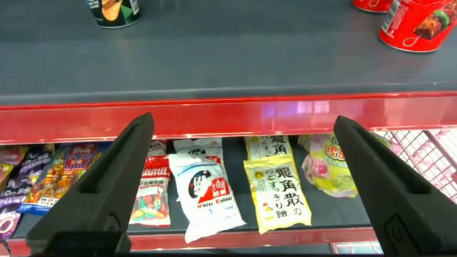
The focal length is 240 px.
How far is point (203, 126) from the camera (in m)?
0.23
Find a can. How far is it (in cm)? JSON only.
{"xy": [115, 13], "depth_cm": 31.1}
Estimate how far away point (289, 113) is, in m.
0.22
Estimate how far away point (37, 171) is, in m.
0.61
